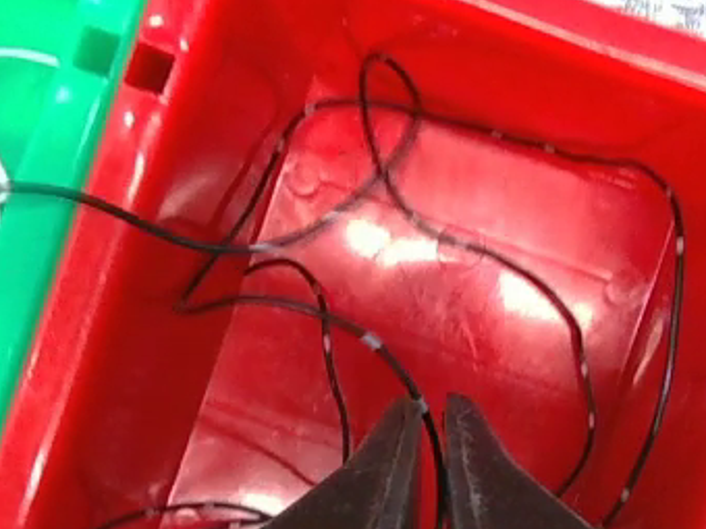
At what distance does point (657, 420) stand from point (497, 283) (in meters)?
0.059

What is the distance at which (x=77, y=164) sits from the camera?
13.5 centimetres

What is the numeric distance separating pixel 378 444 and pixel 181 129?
62mm

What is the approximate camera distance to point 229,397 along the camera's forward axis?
20.5cm

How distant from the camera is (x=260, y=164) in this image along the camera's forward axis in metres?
0.186

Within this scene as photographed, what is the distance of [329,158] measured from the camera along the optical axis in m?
0.204

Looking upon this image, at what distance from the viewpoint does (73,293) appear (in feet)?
0.437

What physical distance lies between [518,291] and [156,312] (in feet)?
0.289

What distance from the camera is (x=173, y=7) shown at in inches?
5.26

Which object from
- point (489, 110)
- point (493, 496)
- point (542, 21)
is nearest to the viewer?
point (493, 496)

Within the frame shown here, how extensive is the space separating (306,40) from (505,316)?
0.263 feet

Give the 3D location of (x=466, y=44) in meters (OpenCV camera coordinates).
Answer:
(0.020, -0.038, 0.142)

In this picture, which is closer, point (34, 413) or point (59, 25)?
point (34, 413)

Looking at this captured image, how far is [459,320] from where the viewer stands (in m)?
0.200

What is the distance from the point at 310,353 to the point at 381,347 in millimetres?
18

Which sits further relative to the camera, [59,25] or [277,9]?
[59,25]

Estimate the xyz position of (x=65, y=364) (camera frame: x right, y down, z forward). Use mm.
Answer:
(-45, 16, 133)

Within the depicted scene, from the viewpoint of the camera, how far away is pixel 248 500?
20.4 centimetres

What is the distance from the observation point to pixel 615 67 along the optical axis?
0.420 ft

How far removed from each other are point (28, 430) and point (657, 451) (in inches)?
4.35

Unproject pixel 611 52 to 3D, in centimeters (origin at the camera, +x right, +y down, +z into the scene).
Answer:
(4.1, -3.3, 12.7)

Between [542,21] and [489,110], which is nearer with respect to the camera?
[542,21]

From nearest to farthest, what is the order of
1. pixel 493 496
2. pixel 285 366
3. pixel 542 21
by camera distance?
pixel 493 496 < pixel 542 21 < pixel 285 366
